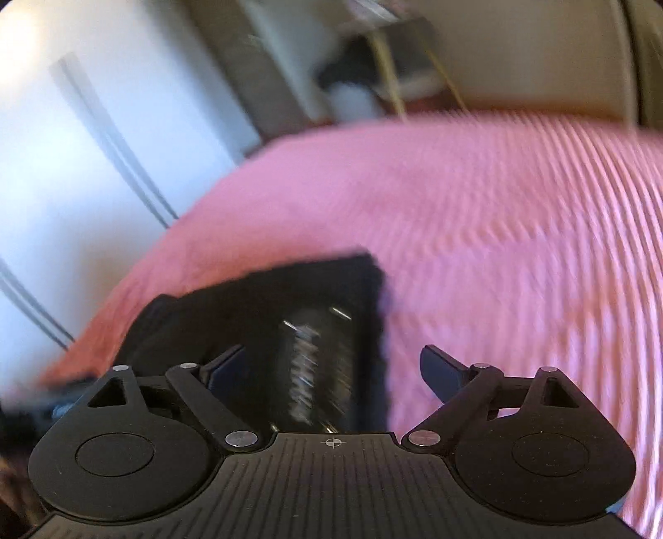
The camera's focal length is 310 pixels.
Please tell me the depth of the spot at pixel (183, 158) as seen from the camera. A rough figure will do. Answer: Approximately 126 cm
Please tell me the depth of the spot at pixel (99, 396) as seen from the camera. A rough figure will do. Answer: Approximately 6 cm
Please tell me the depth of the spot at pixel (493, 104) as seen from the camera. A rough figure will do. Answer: Approximately 142 cm
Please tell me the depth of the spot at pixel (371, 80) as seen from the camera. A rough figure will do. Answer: Approximately 151 cm
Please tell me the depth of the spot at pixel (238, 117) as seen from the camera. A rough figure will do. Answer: Approximately 292 cm
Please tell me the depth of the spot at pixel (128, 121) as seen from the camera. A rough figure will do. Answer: Approximately 104 cm
